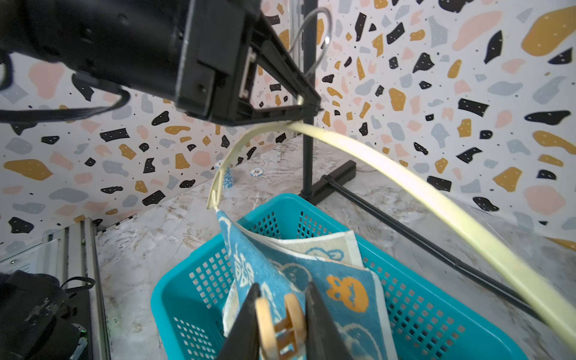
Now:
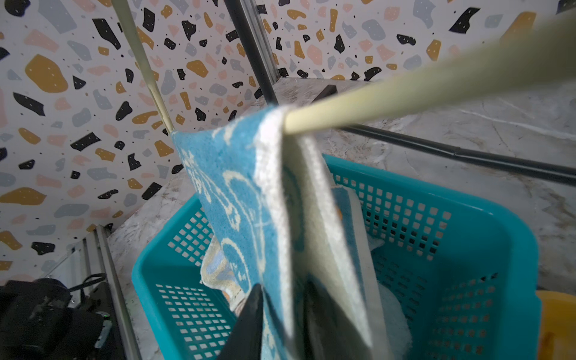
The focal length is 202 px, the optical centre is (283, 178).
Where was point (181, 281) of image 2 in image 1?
[191, 317]
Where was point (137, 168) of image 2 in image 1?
[150, 173]
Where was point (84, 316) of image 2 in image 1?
[64, 327]
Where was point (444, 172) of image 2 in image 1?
[444, 276]
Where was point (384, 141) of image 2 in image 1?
[393, 229]
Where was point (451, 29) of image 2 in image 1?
[458, 156]
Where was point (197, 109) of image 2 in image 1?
[224, 136]
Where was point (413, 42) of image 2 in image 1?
[426, 153]
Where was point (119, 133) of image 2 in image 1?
[148, 136]
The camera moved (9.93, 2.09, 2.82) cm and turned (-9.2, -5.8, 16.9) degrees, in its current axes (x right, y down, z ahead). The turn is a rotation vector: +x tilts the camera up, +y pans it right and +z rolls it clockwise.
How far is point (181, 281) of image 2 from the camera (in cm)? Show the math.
Same point in image 1: (191, 317)
Lens distortion: small, but non-square pixels can throw off triangulation
Depth ≈ 29.5 cm
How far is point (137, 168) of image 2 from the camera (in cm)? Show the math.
Same point in image 1: (150, 173)
Lens distortion: small
Without the rotation = (150, 173) rotated by (9.2, 5.8, -16.9) degrees = (177, 176)
Parallax in x = 177 - 137 = 40 px
Pixels from centre = 177 - 283 = -106 px
Depth = (focal length * move right - pixels from centre * move ahead) / parallax = (202 * 9.93 - (-106) * 2.82) / 40 = (2005.86 - (-298.92)) / 40 = 2304.78 / 40 = 57.6 cm
